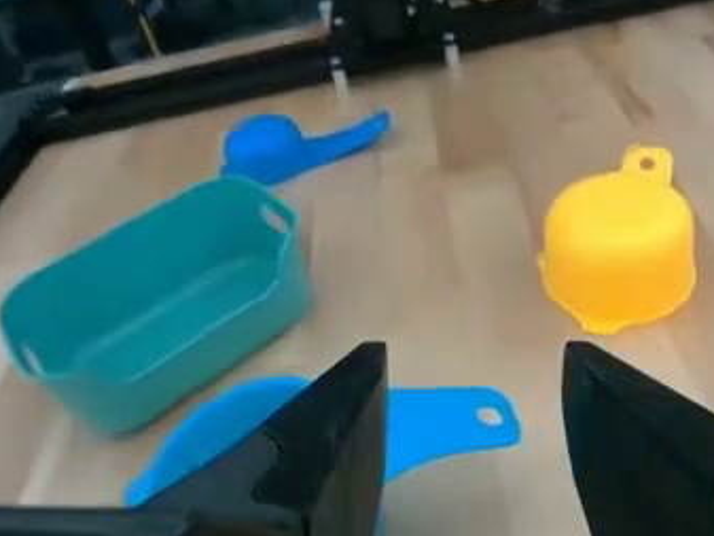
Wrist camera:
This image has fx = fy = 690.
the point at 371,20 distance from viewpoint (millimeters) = 624
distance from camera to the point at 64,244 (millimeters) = 538
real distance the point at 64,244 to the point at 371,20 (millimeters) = 327
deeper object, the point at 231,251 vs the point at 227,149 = point at 227,149
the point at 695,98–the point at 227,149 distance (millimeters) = 356
